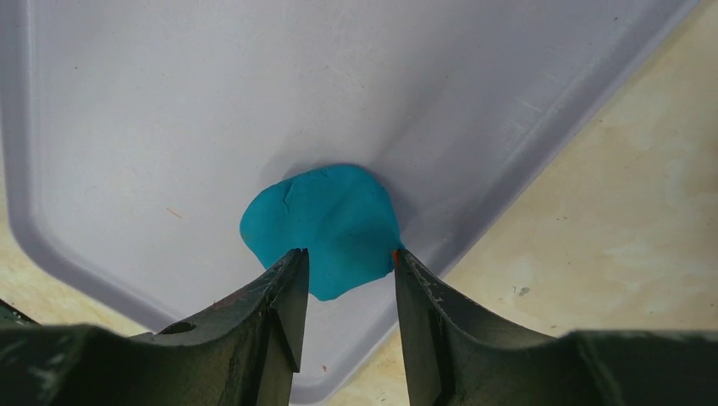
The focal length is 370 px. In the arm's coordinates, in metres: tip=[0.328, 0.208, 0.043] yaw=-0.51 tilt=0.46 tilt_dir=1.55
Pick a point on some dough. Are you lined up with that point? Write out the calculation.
Dough: at (323, 211)
Going straight down, the gripper lands at: (353, 246)
Gap right in the image: about -0.014 m
Gap up in the image: about 0.013 m
Image right, in the arm's axes = (cos(yaw), sin(yaw)) = (cos(-0.51), sin(-0.51)) = (0.873, -0.488)
Image up, in the arm's axes = (-sin(yaw), cos(yaw)) = (0.488, 0.873)
Move = gap right * image right + gap up * image up = -0.014 * (0.873, -0.488) + 0.013 * (0.488, 0.873) = (-0.006, 0.018) m
Goal = tip + move = (0.328, 0.208) + (-0.006, 0.018) = (0.322, 0.226) m
Distance to move = sqrt((-0.006)^2 + 0.018^2) = 0.019 m
Lined up (within 0.02 m)? 0.019 < 0.02, so yes
